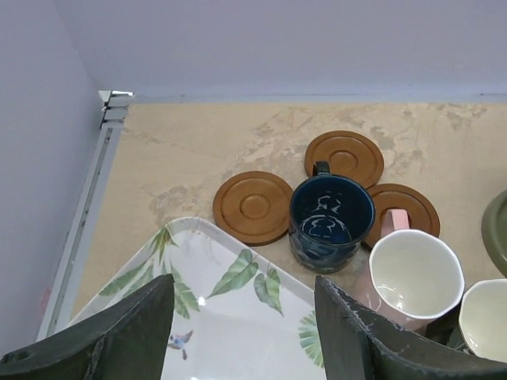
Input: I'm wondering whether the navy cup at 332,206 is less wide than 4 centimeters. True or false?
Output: False.
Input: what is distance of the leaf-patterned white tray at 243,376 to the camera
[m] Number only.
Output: 0.370
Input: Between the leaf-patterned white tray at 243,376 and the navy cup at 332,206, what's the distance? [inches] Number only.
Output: 8.3
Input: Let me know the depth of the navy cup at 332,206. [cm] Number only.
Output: 42.1
